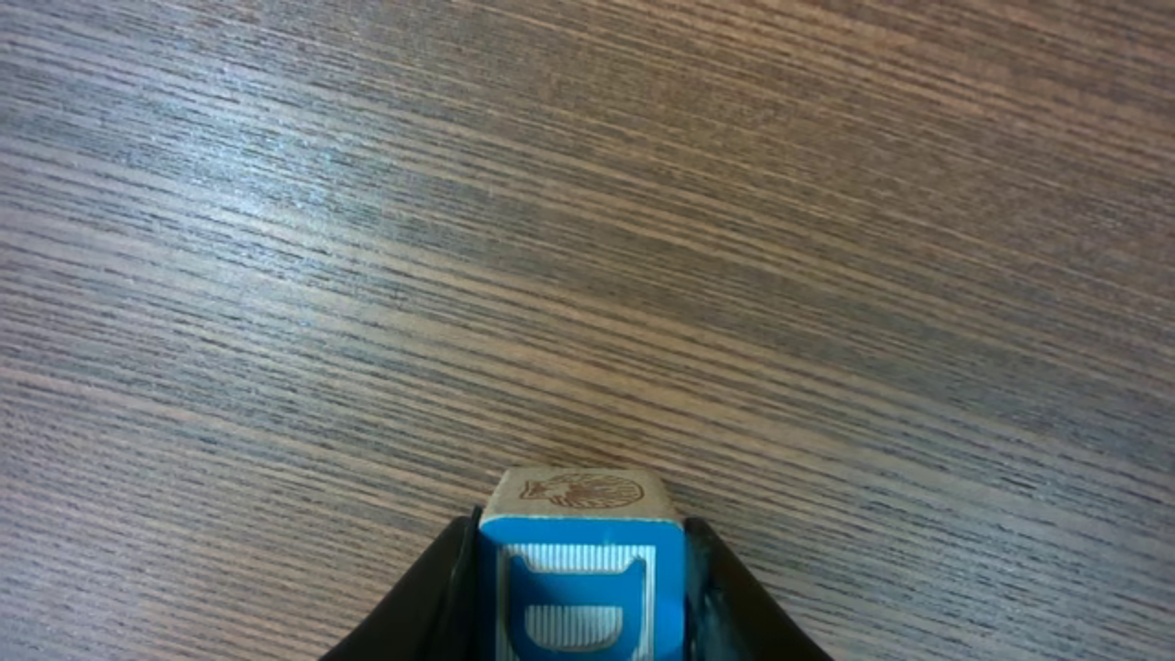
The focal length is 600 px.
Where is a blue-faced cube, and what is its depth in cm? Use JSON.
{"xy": [581, 553], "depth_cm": 8.2}
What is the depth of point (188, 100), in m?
0.117
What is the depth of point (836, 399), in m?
0.117
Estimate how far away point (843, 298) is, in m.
0.117
